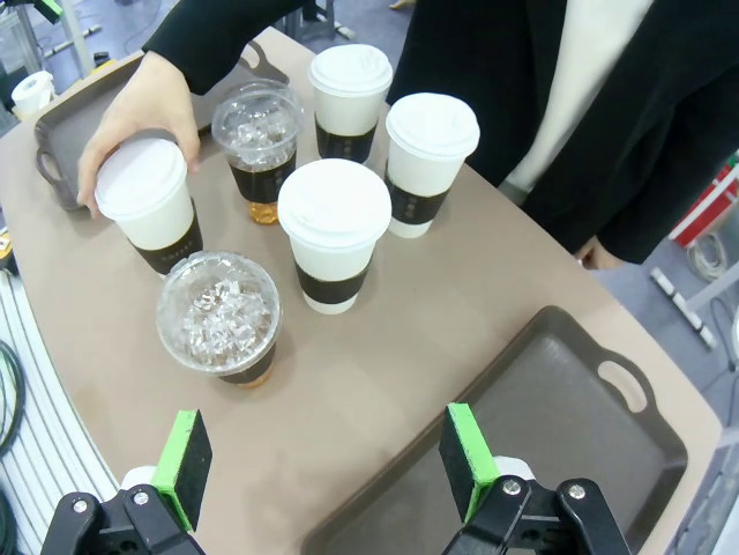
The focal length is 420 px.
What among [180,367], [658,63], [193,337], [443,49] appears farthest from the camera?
[443,49]

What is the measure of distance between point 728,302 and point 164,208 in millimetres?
2736

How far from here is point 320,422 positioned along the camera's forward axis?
1.306 feet

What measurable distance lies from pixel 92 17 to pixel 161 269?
3.554 meters

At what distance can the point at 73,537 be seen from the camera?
0.059 m

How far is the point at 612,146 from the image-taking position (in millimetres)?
393

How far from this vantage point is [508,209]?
1.792 ft

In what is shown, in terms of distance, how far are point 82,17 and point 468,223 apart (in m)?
3.805

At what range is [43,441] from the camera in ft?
1.508

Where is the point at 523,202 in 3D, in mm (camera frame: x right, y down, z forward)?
(225, -126, 577)

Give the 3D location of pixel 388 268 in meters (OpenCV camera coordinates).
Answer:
(0.021, -0.023, 0.484)

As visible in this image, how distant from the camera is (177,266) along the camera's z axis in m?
0.287

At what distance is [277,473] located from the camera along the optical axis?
0.370 m

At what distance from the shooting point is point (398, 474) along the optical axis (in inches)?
14.84

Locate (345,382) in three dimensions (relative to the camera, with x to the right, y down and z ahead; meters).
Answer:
(-0.025, 0.095, 0.419)

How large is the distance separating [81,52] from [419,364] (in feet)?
8.611

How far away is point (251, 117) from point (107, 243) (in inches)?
10.58

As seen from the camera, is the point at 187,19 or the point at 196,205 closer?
the point at 187,19

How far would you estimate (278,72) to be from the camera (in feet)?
1.955

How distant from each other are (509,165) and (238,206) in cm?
37.3

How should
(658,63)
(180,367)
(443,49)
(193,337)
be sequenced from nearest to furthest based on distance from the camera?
(193,337)
(658,63)
(180,367)
(443,49)

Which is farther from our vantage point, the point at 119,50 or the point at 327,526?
the point at 119,50
